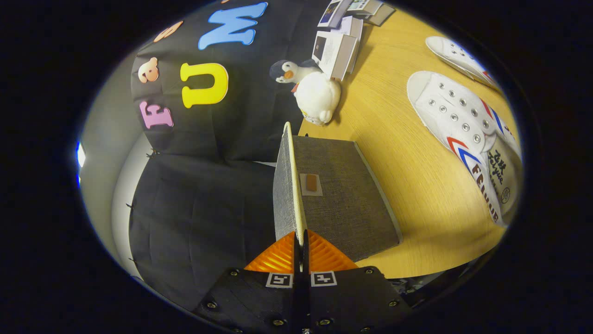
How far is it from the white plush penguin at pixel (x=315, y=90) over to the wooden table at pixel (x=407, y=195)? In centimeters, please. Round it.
Roughly 36 centimeters

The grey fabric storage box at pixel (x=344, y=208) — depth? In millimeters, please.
Roughly 195 millimeters

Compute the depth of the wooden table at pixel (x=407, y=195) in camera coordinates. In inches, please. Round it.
Roughly 8 inches

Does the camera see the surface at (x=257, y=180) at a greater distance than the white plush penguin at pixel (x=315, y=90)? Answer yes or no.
Yes

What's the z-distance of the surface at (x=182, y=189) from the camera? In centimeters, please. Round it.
Roughly 81 centimeters

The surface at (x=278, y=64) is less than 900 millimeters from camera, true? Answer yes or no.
Yes

